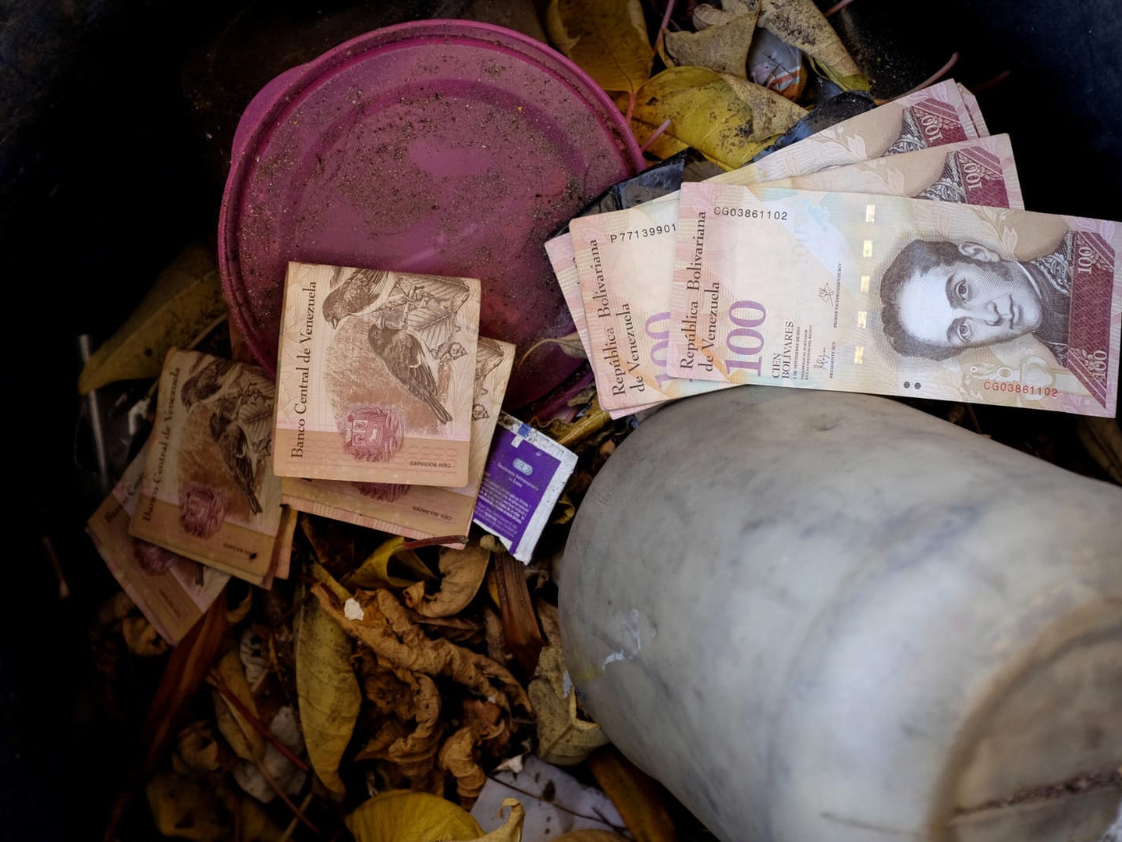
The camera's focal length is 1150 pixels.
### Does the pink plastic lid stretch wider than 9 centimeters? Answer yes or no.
yes

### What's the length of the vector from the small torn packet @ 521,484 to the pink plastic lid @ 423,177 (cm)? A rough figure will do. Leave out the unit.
12

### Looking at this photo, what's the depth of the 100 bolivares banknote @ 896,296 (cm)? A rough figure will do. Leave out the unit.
40

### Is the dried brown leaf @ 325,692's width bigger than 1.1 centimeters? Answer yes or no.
yes

